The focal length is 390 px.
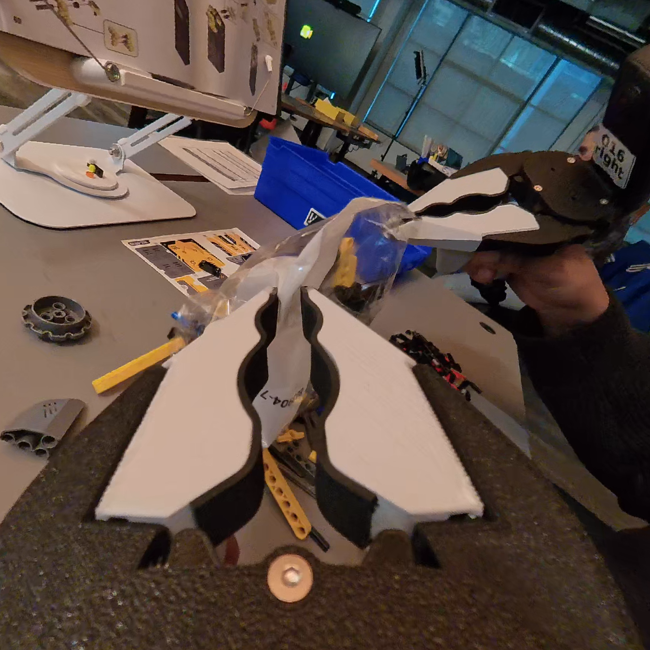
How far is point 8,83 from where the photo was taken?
7.814 ft

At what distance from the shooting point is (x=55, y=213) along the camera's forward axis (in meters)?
0.34

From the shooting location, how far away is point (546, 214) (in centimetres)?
29.2

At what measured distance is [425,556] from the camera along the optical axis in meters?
0.06

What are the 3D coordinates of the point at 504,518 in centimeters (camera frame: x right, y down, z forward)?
(2.9, 3.2, 6.5)

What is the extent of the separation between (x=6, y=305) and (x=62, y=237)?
10.9cm

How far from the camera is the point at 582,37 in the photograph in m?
5.17

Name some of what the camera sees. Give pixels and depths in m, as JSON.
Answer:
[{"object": "grey wheel hub", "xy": [57, 318], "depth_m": 0.238}, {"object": "white stand", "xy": [61, 183], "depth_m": 0.382}, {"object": "sticker sheet", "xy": [191, 257], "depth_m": 0.408}, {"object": "blue bin", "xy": [311, 183], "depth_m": 0.618}, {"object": "bag", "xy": [311, 263], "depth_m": 0.146}]

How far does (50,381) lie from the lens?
0.700 feet

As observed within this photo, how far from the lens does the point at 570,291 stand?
1.075 ft

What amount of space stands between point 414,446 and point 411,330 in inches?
19.37

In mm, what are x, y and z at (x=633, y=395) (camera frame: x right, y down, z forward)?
(268, 64, 365)

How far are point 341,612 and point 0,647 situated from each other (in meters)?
0.04

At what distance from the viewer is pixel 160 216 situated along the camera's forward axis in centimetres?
43.8

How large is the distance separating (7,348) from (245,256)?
29.4cm
